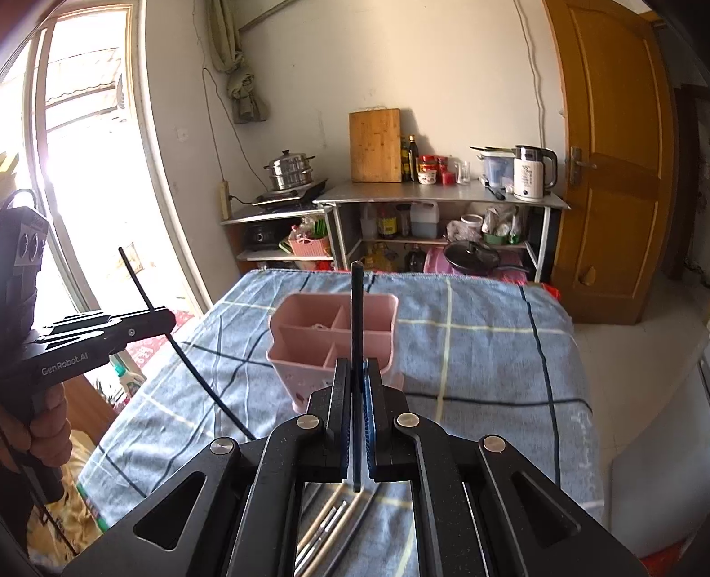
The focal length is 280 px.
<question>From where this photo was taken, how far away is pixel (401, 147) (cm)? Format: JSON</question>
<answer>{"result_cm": 141.7}</answer>
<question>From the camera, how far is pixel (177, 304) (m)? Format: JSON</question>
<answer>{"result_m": 2.062}</answer>
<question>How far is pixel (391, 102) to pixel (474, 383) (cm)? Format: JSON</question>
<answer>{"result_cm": 154.1}</answer>
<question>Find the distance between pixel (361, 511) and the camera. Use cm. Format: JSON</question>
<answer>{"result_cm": 22.6}</answer>
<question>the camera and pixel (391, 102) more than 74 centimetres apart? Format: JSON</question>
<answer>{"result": true}</answer>
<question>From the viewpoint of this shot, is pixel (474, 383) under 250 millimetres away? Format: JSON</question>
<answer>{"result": false}</answer>
